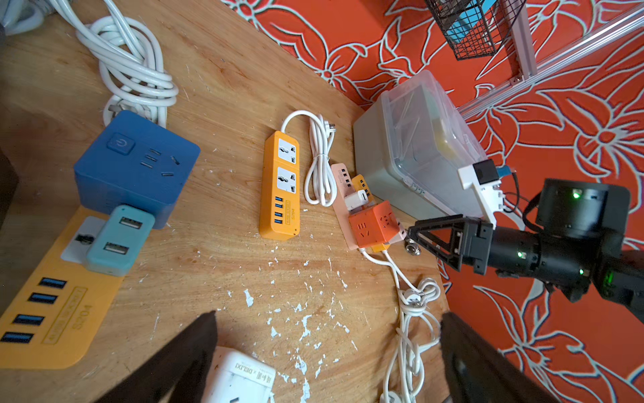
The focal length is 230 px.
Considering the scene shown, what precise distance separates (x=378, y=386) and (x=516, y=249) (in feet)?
0.97

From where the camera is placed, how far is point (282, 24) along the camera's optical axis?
47.9cm

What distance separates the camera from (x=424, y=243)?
356 millimetres

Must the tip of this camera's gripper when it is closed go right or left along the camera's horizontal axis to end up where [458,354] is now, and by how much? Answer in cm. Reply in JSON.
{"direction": "right", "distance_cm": 4.5}

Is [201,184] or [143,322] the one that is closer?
[143,322]

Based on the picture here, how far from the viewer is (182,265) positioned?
0.791ft

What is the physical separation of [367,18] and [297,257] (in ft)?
1.61

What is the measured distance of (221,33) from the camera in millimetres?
394

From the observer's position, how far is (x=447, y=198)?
1.835ft

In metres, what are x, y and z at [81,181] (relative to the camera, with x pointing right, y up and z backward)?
(-0.165, 0.008, -0.152)

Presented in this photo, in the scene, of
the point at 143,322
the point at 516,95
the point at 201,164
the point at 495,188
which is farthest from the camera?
the point at 516,95

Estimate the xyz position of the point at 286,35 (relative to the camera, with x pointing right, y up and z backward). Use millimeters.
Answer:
(-86, 331, -500)

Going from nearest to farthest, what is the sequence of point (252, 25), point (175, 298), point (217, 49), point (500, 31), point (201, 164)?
point (175, 298) < point (201, 164) < point (217, 49) < point (252, 25) < point (500, 31)

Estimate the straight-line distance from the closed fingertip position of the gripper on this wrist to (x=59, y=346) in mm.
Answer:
193

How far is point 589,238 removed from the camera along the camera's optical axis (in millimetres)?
271

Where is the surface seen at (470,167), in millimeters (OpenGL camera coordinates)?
(214, 39, -333)

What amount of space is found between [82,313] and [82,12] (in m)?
0.30

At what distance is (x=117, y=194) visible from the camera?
0.529 ft

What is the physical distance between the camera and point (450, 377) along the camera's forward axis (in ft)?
0.27

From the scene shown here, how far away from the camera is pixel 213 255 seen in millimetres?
266

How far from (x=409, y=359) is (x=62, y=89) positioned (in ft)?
1.95

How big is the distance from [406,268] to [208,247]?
47.8 centimetres

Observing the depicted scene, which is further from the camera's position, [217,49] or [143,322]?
[217,49]

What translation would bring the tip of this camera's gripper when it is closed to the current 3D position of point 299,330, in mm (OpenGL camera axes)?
(-36, -124, -215)

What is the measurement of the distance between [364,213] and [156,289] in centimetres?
29.4

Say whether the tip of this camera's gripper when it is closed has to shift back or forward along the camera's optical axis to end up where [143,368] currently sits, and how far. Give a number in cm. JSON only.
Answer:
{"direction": "back", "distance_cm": 3.0}

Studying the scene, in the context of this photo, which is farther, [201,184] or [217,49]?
[217,49]
